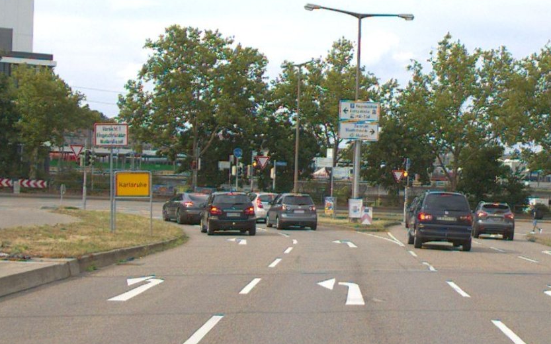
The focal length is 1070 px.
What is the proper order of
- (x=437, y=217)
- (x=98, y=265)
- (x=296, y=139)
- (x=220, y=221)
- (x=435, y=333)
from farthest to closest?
(x=296, y=139) > (x=220, y=221) > (x=437, y=217) > (x=98, y=265) > (x=435, y=333)

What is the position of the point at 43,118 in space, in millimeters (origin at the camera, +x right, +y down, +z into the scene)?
(-16694, -3706, 79590)

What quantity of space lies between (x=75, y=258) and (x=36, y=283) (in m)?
2.71

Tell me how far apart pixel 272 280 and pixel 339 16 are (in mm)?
34516

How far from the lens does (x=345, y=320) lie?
12.3 metres

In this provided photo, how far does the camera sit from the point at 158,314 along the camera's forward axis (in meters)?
12.7

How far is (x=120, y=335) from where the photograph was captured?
35.9 ft

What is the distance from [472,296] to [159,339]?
6.37 metres

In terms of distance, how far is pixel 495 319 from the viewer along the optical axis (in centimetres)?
1258

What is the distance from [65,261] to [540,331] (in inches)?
372

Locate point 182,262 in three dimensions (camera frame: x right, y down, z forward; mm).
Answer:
(-1923, 1798, 22450)

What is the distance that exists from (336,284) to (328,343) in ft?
22.7

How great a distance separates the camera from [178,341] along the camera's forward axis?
1053 cm

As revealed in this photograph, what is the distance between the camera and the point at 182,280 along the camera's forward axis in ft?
58.2

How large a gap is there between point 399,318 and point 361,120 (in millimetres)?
39173

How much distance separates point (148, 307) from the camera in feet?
44.7

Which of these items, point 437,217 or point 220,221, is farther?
point 220,221

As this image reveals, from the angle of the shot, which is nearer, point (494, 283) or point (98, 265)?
point (494, 283)

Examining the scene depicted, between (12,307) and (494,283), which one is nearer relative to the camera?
(12,307)

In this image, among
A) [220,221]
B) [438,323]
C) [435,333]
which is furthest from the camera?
[220,221]

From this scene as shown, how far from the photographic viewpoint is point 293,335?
1101cm

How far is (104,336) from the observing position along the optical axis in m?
10.8

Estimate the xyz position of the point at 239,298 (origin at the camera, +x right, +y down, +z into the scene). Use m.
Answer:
(-0.49, 1.68, 14.98)
